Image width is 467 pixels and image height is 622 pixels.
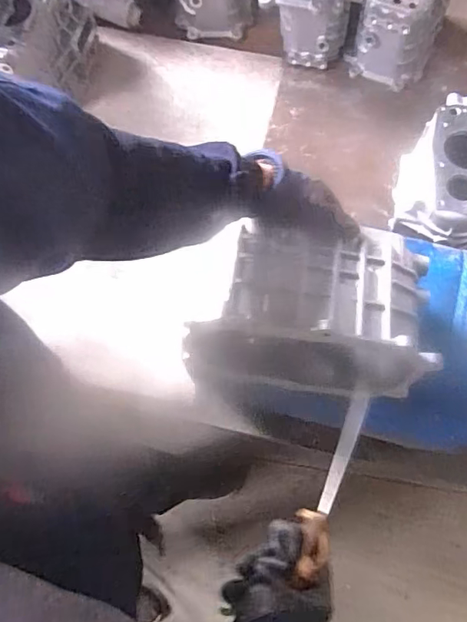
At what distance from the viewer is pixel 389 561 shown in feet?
3.716

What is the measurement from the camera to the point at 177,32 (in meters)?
1.206

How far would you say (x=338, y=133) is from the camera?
1070 millimetres

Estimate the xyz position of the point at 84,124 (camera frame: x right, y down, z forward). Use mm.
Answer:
(-87, -116, 343)

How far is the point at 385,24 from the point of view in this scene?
971 mm

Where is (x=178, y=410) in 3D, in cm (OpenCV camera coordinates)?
(-7.8, 17.4, 86.8)

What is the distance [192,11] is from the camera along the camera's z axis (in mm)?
1142

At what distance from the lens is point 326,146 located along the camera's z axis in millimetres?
1065

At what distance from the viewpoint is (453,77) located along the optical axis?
1.067 metres

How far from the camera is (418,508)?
1.168 m

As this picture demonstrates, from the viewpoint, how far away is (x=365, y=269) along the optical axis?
54.7cm
